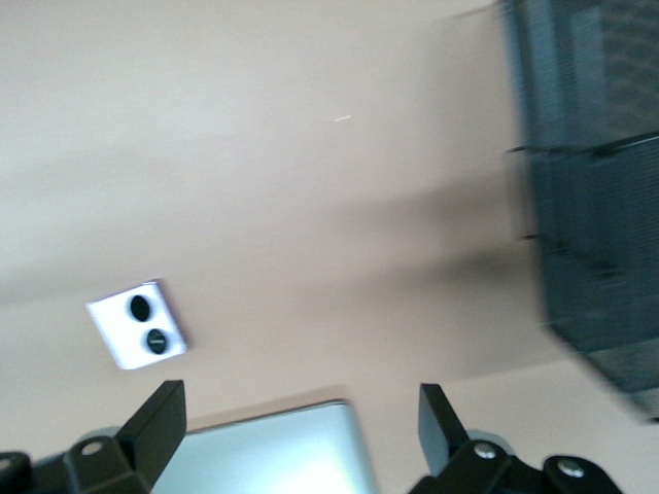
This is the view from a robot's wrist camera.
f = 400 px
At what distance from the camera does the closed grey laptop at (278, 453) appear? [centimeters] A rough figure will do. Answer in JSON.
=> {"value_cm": 46}
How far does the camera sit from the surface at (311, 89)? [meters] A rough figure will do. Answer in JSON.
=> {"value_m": 0.38}
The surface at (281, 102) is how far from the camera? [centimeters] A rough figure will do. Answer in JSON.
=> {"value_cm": 38}
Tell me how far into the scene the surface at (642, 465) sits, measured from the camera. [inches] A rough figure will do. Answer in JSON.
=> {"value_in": 18}
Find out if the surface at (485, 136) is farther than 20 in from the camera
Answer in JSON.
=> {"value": false}
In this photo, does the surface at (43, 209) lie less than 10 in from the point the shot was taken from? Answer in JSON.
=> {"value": false}
